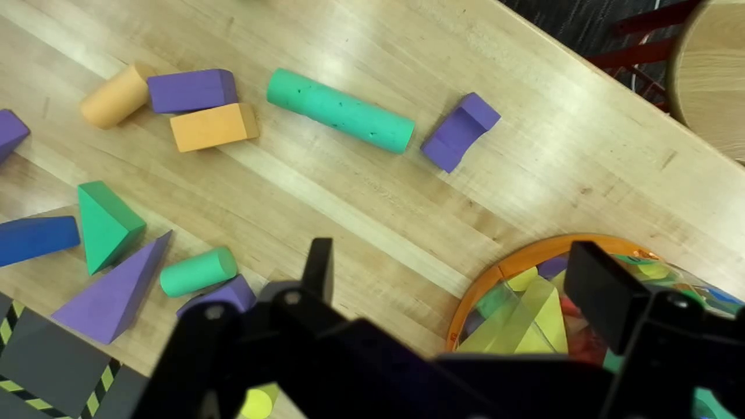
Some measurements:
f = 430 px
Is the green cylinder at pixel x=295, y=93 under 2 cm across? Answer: no
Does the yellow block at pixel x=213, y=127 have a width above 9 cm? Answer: no
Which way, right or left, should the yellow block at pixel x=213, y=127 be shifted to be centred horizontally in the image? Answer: right
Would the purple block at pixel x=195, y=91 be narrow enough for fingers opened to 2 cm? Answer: no
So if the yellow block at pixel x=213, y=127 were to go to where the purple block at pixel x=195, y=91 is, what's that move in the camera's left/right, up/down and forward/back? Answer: 1.6 cm to the left, then 3.6 cm up, then 0.6 cm back
